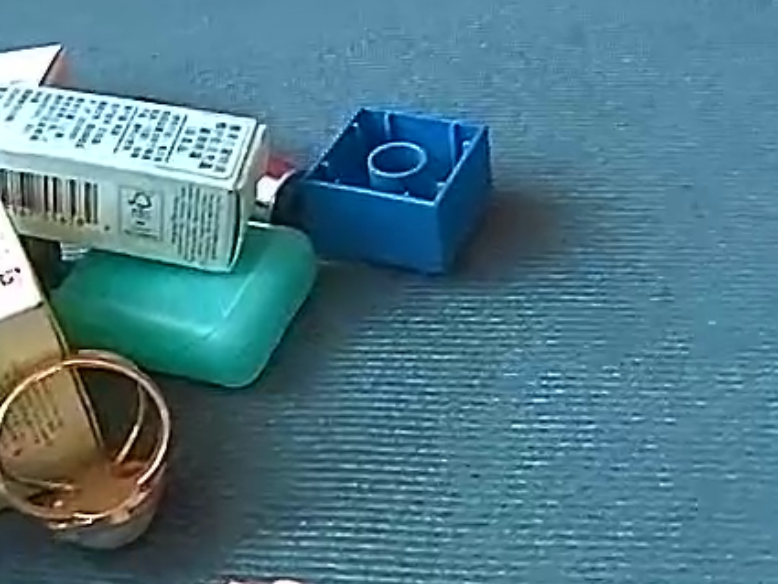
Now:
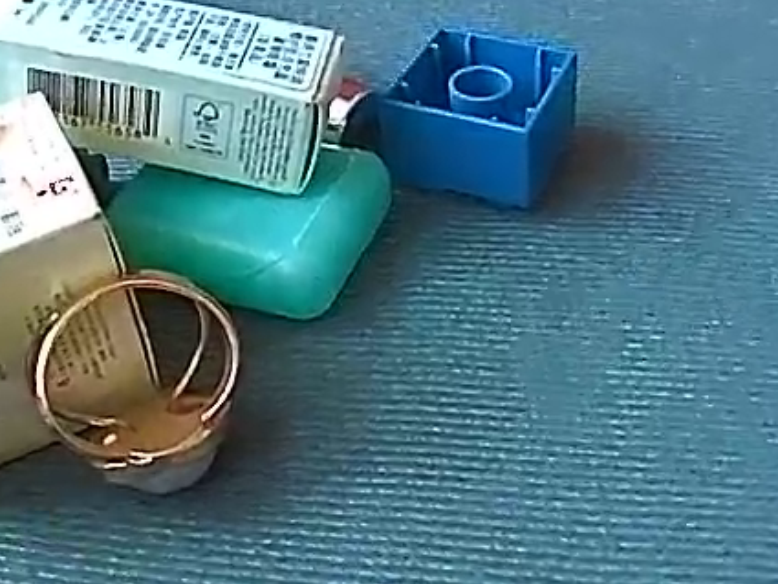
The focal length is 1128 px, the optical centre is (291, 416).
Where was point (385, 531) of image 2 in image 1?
[306, 580]
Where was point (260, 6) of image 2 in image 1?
[197, 92]
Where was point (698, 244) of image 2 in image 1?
[603, 301]
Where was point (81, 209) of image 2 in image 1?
[26, 298]
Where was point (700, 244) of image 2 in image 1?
[605, 301]
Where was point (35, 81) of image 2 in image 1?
out of view
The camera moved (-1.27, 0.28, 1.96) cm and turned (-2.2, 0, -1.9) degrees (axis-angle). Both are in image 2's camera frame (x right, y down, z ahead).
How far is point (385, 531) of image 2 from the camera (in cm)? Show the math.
Match in image 1: (306, 580)
Lens distortion: small
Without the rotation = (306, 580) rotated by (2.2, 0, 1.9) degrees = (301, 536)
Parallax in x = 301 - 385 = -84 px
Pixels from centre = 301 - 291 = 10 px
Depth = (focal length · move right - pixels from centre · move ahead) / parallax = (1128 · (-1.27) - 10 · 1.96) / (-84) = (-1432.56 - 19.6) / (-84) = -1452.16 / (-84) = 17.3 cm
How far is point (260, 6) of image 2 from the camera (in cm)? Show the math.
Match in image 1: (197, 92)
Lens distortion: too large to triangulate
Depth by eye ≈ 29.0 cm
